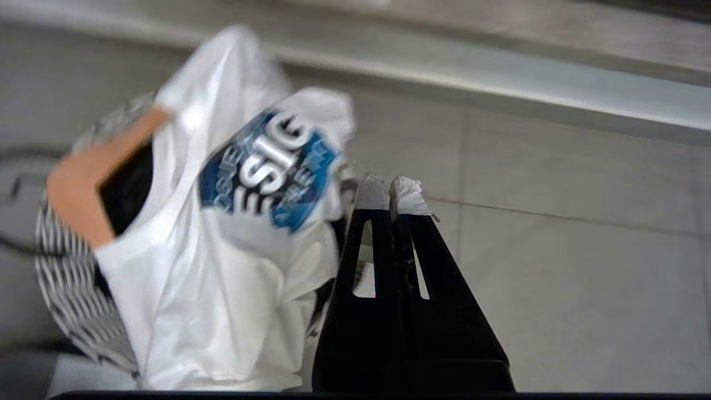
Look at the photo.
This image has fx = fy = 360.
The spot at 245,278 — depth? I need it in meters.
0.333 meters
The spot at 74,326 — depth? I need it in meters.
0.399 meters
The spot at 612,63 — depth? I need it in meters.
0.602 meters
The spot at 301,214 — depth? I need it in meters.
0.389 meters
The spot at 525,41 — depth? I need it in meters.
0.581 meters
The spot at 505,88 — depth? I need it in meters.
0.752 meters
